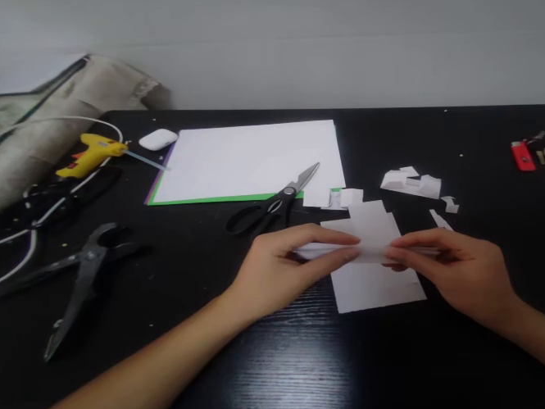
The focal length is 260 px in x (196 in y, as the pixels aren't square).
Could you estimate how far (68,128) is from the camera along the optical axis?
58.3 cm

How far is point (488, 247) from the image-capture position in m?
0.198

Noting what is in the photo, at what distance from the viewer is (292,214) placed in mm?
388

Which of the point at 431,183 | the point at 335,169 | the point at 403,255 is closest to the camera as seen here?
the point at 403,255

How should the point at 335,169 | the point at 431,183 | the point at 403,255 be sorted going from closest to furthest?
the point at 403,255, the point at 431,183, the point at 335,169

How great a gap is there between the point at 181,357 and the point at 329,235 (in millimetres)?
172

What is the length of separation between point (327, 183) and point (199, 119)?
65.6 centimetres

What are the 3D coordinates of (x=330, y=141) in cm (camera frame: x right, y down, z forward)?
(10.2, -14.9, 44.8)

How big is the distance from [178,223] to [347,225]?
0.243 meters

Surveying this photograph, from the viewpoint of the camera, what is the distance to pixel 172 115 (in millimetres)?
880

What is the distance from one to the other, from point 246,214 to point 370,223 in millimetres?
177

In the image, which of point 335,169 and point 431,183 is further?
point 335,169

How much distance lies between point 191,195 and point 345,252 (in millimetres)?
283

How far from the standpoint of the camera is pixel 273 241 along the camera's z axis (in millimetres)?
248

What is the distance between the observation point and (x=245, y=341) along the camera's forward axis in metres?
0.611

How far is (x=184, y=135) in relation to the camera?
534 millimetres

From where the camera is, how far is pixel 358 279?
305mm

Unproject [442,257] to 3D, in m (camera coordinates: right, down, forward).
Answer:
(0.171, 0.075, 0.241)

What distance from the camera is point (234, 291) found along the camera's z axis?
26.0cm

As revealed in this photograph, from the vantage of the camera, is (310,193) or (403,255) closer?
(403,255)

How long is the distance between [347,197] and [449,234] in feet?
0.542

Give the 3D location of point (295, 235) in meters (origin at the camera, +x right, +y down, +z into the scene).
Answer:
(0.022, 0.037, 0.246)

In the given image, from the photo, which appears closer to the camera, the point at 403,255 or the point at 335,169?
the point at 403,255
